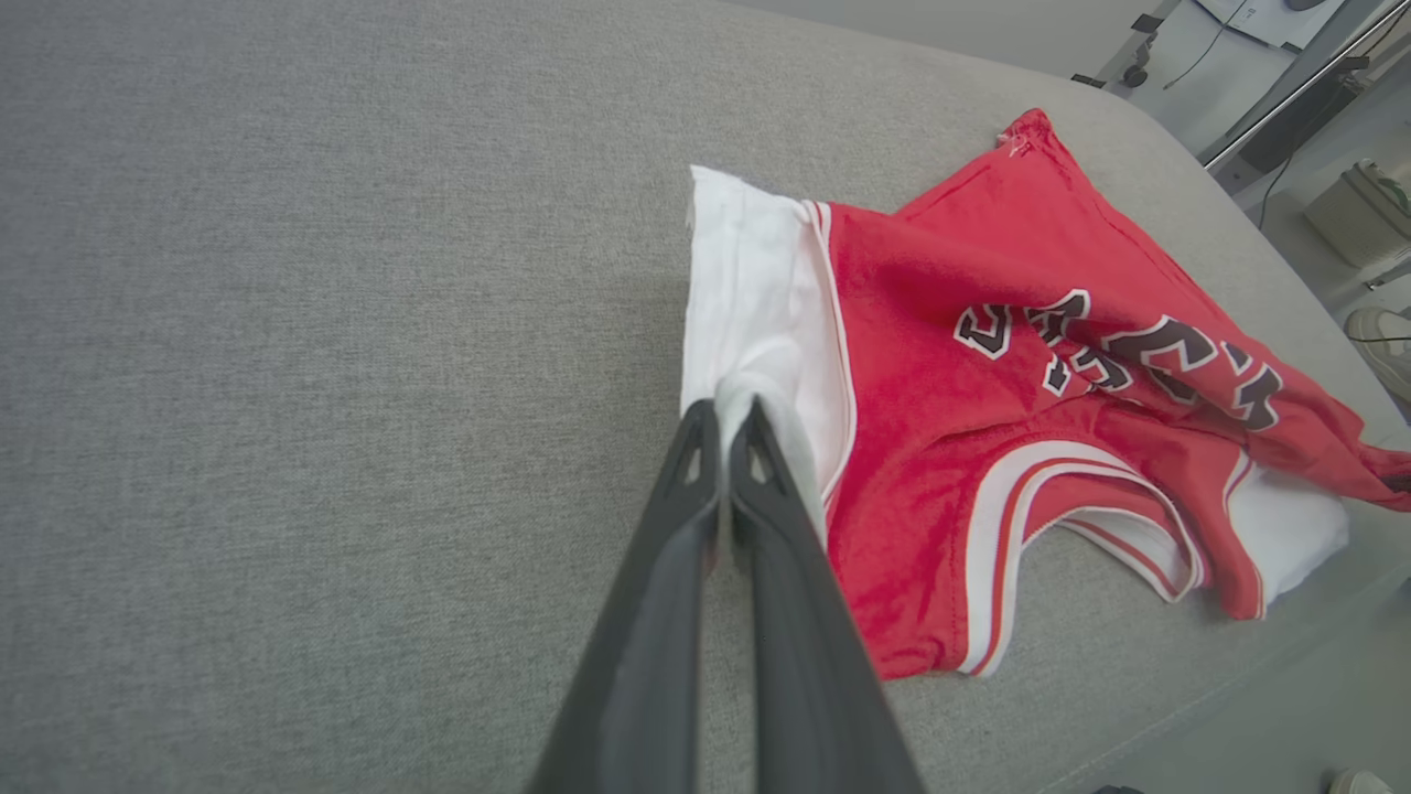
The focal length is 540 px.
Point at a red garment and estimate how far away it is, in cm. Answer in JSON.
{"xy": [1070, 393], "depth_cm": 23.3}
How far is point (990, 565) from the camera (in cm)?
19.5
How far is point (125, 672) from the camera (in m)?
0.12
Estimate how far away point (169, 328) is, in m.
0.16
